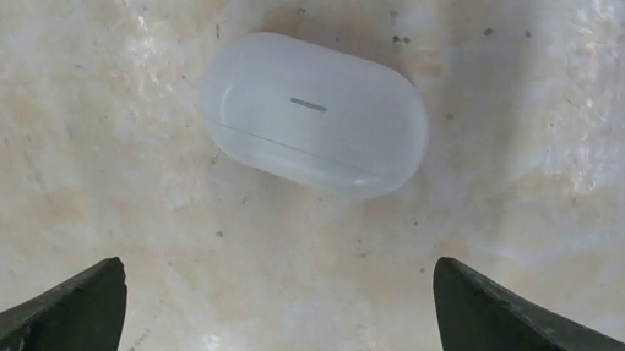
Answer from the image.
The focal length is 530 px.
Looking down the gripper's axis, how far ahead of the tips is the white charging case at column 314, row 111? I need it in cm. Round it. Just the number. 3
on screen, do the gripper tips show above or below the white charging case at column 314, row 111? below
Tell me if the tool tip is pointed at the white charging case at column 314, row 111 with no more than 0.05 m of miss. yes
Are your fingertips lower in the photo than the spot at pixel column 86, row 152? yes
